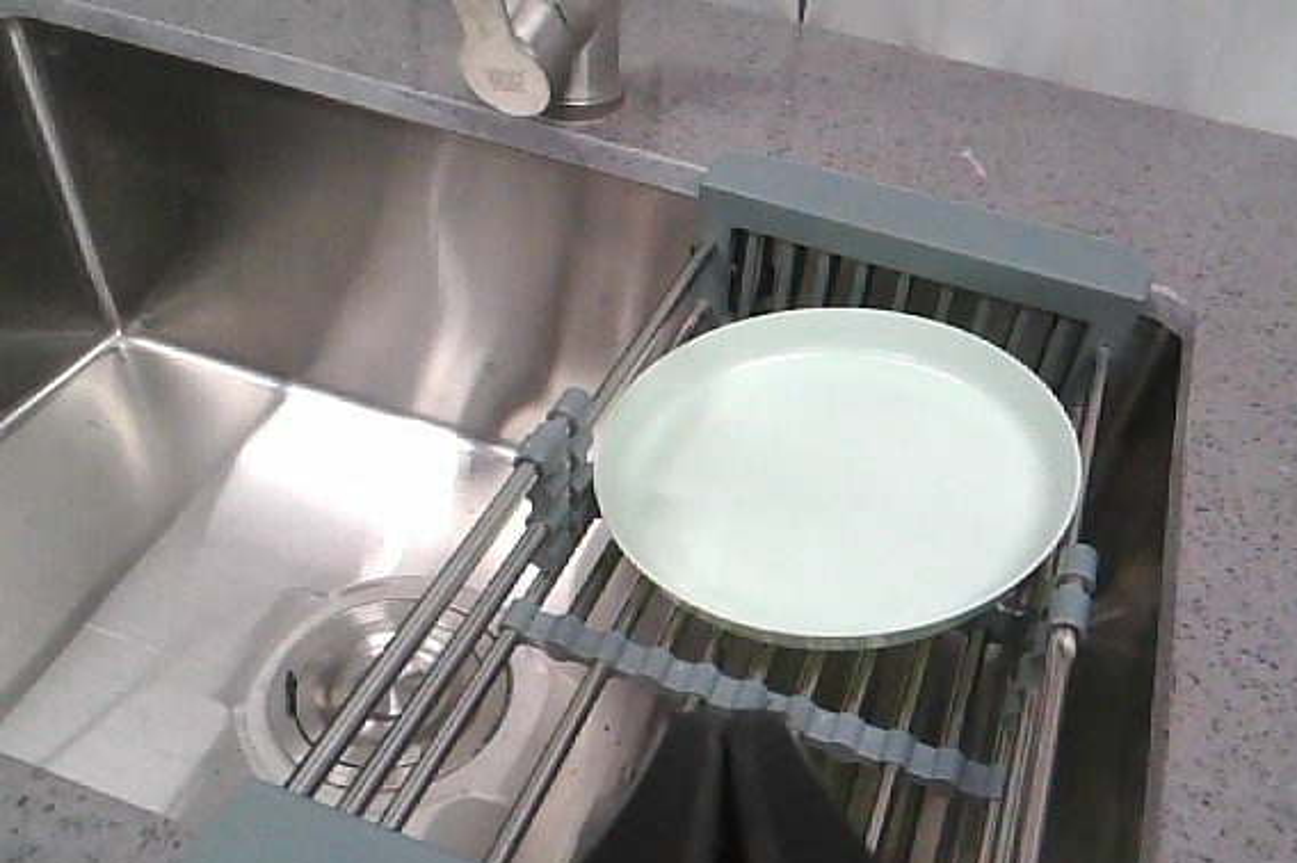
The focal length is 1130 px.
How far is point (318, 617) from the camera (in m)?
0.529
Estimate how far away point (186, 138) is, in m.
0.558
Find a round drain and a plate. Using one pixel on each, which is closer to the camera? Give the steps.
Round drain: pixel (323, 660), depth ~ 51.2 cm
Plate: pixel (830, 478), depth ~ 43.0 cm
Compare the depths: 43.0 < 51.2
Closer: plate
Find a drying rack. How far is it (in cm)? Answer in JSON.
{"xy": [941, 763], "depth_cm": 31.4}
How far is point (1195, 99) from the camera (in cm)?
57.4
